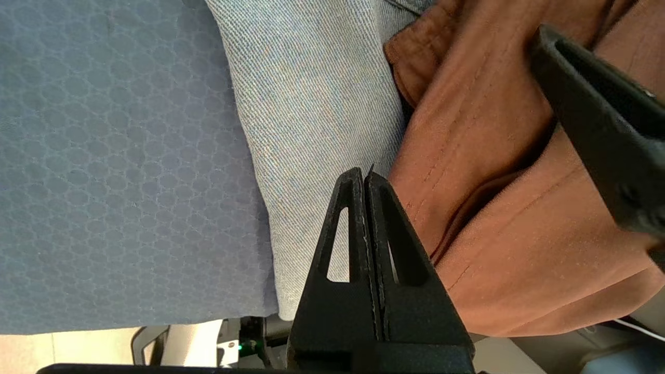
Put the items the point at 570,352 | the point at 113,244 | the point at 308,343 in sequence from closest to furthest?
1. the point at 308,343
2. the point at 113,244
3. the point at 570,352

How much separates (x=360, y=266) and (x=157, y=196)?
107 mm

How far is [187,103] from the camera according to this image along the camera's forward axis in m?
0.134

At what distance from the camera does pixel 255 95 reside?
13.3cm

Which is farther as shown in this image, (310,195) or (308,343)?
(310,195)

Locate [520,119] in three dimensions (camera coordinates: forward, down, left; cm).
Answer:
(14.7, -3.2, -8.1)

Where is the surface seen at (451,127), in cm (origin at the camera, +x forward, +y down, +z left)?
(14.5, -2.8, -5.1)

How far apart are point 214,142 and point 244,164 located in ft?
0.055

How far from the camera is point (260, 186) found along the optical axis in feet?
0.509

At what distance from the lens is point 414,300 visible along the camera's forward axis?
0.078m

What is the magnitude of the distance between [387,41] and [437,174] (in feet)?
0.204

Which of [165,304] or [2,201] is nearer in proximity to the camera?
[2,201]

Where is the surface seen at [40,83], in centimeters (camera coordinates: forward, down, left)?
(11.7, -3.8, 10.3)

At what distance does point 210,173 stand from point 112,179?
3.9cm

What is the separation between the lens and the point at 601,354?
1236 mm

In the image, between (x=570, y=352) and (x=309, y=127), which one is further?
(x=570, y=352)

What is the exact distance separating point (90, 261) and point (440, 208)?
0.551ft

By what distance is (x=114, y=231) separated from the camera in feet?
0.497

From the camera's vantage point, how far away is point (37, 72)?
11.6 cm

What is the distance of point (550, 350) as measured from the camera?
52.03 inches

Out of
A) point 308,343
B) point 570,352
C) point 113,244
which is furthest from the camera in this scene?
point 570,352

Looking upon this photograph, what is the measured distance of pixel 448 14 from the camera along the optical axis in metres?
0.134

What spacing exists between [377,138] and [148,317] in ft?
0.551
